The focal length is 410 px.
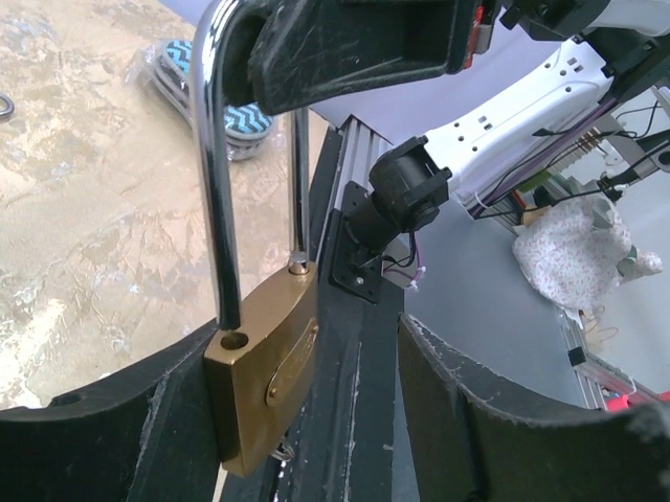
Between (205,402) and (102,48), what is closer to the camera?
(205,402)

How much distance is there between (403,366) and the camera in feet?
0.415

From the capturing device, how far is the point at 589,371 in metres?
0.720

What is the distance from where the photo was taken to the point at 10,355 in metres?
0.264

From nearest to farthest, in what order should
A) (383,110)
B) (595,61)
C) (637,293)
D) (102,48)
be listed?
(595,61) → (102,48) → (383,110) → (637,293)

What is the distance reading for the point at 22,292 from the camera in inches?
11.31

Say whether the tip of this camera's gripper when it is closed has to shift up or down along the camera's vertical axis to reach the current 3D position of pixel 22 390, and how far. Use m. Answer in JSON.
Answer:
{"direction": "down", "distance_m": 0.063}

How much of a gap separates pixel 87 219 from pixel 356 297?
0.284 meters

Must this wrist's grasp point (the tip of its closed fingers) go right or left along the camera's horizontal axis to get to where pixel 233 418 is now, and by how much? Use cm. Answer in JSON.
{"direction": "left", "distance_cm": 2.0}

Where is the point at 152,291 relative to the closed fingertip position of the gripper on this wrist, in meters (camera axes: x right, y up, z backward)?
(-0.153, -0.007, -0.197)

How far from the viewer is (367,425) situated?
0.391 metres

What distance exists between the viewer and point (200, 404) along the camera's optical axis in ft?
0.321

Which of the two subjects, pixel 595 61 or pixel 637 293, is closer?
pixel 595 61

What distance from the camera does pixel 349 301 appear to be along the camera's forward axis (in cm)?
47.1

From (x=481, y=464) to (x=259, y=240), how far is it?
0.408 meters

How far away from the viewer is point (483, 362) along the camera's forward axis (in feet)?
1.838

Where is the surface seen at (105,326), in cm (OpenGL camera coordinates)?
(-18.0, -5.5, -30.7)

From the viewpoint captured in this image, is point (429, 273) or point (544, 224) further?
point (544, 224)

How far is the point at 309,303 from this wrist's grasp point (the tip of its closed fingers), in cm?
1.4

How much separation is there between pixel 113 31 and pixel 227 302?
21.31 inches

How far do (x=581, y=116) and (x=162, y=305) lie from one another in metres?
0.662

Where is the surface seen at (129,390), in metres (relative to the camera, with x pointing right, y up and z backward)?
(-0.041, -0.026, -0.079)

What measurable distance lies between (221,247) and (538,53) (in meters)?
0.702

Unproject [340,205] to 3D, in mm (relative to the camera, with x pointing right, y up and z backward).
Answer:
(-1, 67, -564)

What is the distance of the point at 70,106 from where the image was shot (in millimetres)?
398

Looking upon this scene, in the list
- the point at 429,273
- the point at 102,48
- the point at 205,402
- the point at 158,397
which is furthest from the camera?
the point at 429,273

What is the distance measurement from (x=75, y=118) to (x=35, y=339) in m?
0.230
